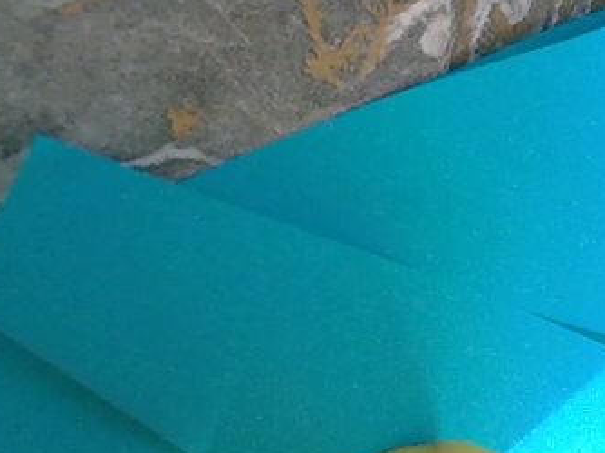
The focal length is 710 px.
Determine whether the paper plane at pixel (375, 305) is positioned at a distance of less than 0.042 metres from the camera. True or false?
False.

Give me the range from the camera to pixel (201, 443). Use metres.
0.072 metres.

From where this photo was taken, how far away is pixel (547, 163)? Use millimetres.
84 millimetres.

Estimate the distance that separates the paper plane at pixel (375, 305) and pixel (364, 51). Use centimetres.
2.7 centimetres.

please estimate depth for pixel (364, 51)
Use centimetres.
7.0 centimetres.

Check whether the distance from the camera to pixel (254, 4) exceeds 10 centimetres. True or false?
False.

